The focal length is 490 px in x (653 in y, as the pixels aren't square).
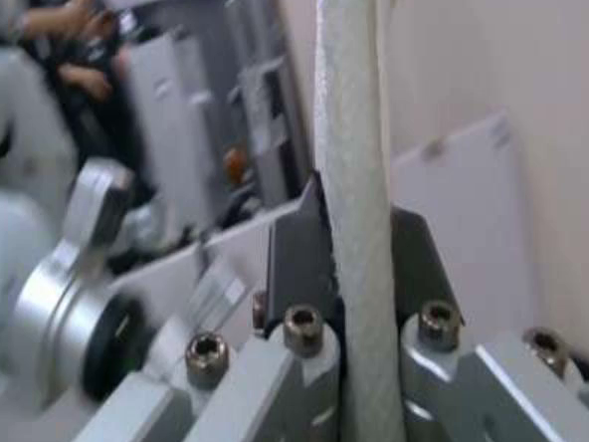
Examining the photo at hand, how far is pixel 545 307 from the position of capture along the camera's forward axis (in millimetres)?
971

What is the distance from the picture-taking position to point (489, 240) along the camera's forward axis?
970 mm

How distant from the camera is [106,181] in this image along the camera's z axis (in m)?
0.36

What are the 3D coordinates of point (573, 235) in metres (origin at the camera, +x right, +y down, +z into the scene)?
(0.496, 0.019, 0.857)

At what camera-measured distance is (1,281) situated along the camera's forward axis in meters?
0.35

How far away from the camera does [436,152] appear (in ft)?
3.03

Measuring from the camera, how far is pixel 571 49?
754 mm

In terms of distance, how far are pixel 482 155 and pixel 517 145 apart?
0.07 m

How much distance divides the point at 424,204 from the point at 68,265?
0.69 metres

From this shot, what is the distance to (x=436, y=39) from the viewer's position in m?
1.05

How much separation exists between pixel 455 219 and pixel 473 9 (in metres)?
0.30

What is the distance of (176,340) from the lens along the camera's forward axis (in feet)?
1.18

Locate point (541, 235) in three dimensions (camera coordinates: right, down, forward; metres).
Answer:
(0.474, 0.020, 0.925)

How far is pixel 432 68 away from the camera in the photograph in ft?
3.59

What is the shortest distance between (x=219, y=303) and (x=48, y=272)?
0.412ft

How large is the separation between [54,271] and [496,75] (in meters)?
0.83

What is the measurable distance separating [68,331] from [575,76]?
768 millimetres

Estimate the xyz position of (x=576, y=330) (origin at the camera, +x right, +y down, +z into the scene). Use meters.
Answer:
(0.531, 0.154, 0.911)
